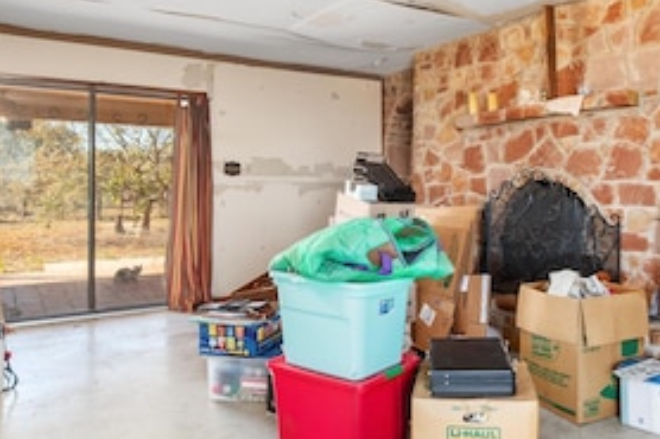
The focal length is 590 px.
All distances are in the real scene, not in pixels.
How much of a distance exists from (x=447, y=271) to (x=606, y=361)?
1.11 m

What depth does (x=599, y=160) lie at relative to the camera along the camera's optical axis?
374 cm

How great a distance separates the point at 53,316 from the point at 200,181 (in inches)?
67.5

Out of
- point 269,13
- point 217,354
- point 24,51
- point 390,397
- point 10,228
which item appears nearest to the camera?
point 390,397

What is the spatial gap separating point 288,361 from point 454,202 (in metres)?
2.77

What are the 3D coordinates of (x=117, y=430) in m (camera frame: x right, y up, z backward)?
(-1.03, -1.06, -3.26)

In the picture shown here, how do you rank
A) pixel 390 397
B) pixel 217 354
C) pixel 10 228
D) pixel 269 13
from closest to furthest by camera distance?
pixel 390 397 → pixel 217 354 → pixel 269 13 → pixel 10 228

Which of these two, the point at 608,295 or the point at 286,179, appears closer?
the point at 608,295

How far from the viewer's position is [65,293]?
22.9 ft

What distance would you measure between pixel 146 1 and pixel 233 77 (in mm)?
1759

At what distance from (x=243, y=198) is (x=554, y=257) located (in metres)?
3.30

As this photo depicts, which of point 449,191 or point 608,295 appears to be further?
point 449,191

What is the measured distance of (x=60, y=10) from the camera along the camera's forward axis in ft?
15.6

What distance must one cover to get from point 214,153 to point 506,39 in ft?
10.1

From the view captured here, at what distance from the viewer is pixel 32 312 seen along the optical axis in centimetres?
601

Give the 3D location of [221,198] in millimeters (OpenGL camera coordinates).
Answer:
(-1021, 238, -6146)

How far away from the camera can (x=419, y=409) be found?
237cm

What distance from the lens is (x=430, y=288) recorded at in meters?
3.79

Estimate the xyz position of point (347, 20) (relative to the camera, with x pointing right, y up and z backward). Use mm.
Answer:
(176, 1585, -4563)

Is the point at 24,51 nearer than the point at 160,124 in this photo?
Yes

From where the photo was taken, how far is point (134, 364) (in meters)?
4.36

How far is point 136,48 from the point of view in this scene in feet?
18.7

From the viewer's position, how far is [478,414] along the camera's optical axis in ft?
7.52
